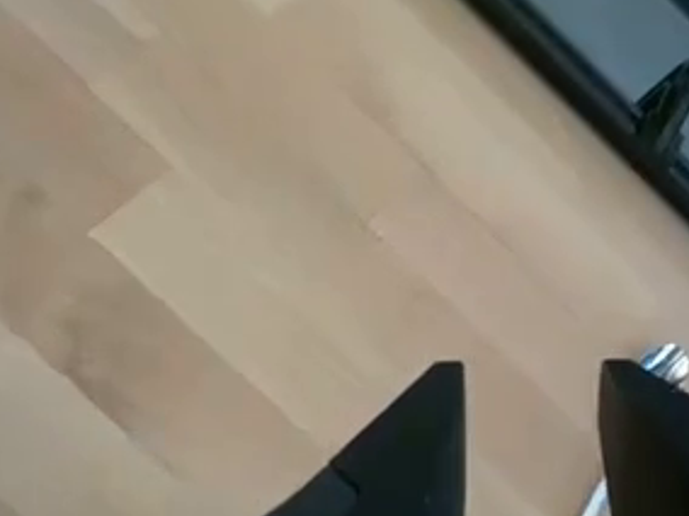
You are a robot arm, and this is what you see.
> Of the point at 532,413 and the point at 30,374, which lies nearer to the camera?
point at 30,374
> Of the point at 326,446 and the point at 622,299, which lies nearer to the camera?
point at 326,446
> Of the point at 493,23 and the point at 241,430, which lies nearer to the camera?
point at 241,430
